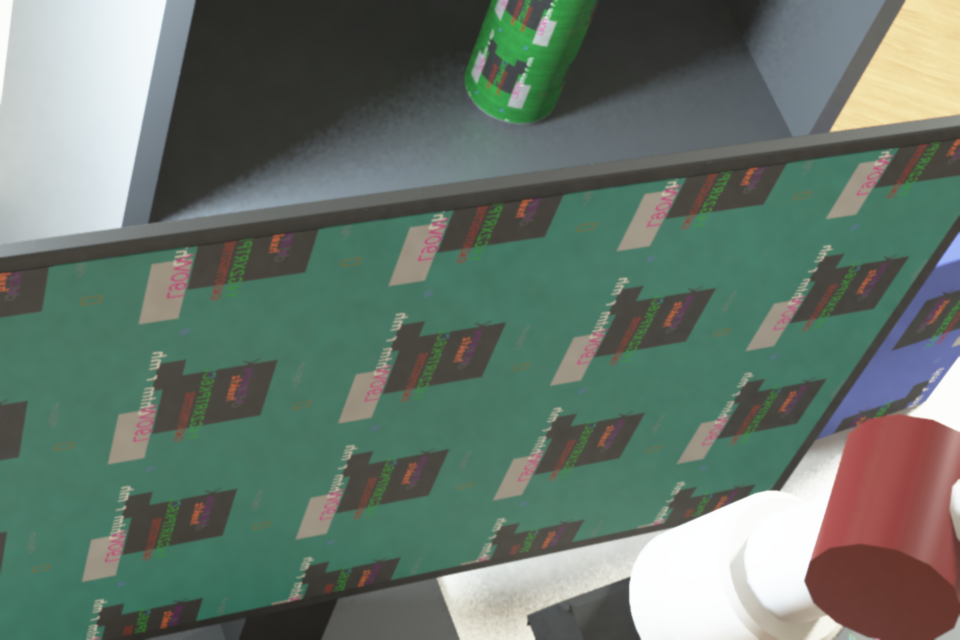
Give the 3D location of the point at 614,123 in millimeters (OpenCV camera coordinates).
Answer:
(75, -110, 1236)

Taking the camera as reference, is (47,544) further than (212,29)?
No

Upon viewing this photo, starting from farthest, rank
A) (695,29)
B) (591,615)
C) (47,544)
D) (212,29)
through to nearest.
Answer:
(695,29) → (212,29) → (47,544) → (591,615)

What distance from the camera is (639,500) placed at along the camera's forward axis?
4.124 feet

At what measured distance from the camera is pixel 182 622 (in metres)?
1.18

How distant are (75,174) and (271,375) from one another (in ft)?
0.81

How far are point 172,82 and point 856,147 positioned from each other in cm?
31.6

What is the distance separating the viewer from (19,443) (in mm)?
969

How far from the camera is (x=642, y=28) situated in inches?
50.59

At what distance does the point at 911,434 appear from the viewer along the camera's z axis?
0.84 meters

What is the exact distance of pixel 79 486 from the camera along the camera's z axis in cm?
102.0

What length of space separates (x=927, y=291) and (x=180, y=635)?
1.620 feet

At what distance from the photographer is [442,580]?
52.94 inches

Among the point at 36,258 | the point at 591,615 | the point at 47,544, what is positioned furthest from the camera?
the point at 47,544

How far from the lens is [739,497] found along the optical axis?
4.280ft

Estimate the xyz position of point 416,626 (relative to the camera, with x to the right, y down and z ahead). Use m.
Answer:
(-0.038, 0.182, 1.310)

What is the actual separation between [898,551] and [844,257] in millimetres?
317

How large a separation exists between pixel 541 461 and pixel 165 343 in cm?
28.8

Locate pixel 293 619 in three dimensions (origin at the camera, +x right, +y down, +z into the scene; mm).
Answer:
(-106, 170, 1252)

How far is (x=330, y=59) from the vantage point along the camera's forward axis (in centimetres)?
121.0

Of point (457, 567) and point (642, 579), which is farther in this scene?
point (457, 567)

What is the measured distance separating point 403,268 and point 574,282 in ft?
0.33

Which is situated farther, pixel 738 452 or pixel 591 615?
pixel 738 452
